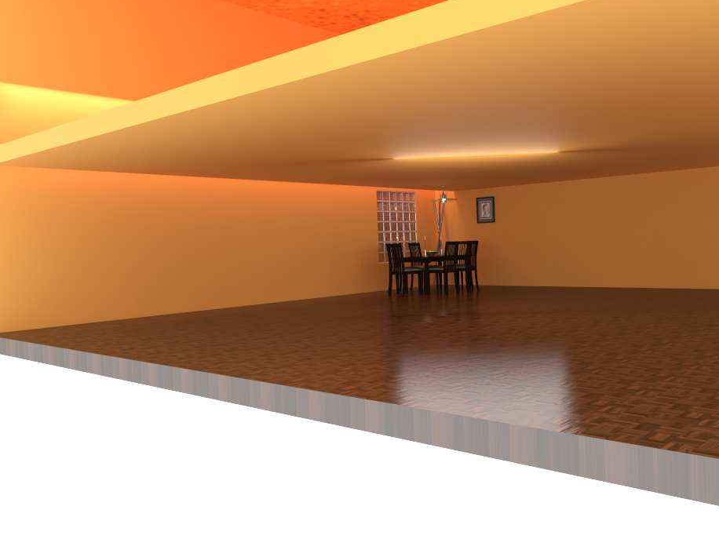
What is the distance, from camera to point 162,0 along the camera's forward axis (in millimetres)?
8750

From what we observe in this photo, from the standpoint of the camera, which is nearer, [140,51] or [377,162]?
[377,162]

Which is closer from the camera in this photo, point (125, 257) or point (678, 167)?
point (125, 257)

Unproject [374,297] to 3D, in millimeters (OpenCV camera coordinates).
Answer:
(216, 421, 10395)

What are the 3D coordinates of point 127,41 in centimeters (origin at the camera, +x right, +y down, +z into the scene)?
(-282, -277, 840)

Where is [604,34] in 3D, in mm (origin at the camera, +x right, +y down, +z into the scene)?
(1120, -1072, 3179)

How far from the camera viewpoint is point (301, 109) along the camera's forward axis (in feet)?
15.2

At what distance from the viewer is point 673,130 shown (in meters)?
6.21

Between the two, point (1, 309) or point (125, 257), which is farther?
point (125, 257)

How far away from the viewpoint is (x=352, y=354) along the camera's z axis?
5083 millimetres

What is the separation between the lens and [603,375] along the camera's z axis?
4.00 metres

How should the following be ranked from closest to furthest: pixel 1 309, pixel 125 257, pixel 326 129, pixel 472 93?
1. pixel 472 93
2. pixel 326 129
3. pixel 1 309
4. pixel 125 257

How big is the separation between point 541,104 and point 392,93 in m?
1.18

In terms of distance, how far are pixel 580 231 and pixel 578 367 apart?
288 inches

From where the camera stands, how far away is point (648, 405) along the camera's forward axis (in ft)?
10.7

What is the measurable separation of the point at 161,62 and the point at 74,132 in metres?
3.48

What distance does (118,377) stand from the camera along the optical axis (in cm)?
531

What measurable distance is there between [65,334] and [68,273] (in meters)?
1.16

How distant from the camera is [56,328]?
24.9 feet

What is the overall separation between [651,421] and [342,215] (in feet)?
27.8

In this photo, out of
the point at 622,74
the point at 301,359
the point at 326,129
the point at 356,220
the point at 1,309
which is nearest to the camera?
the point at 622,74

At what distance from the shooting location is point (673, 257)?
10215mm

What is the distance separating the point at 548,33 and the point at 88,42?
21.4 ft
